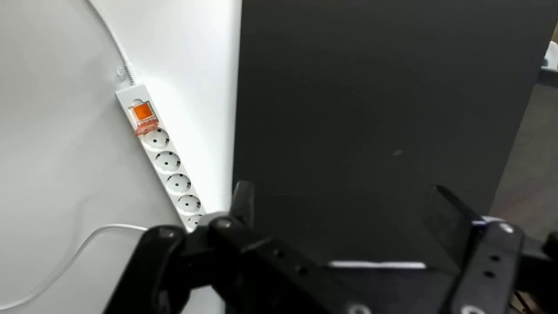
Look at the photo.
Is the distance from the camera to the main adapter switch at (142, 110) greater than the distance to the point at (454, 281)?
yes
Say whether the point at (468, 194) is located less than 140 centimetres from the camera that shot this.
yes
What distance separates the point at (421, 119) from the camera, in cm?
roughly 62.1 centimetres
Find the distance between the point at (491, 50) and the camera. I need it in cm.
roughly 59.7 centimetres
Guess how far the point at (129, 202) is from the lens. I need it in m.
roughly 0.560 metres
